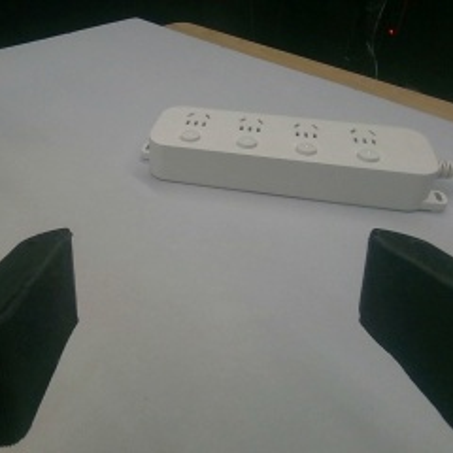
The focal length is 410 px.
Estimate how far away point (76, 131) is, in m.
0.38
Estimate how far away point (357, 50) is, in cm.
180.8
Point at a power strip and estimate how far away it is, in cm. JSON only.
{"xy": [304, 157], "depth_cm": 28.1}
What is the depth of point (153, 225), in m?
0.28
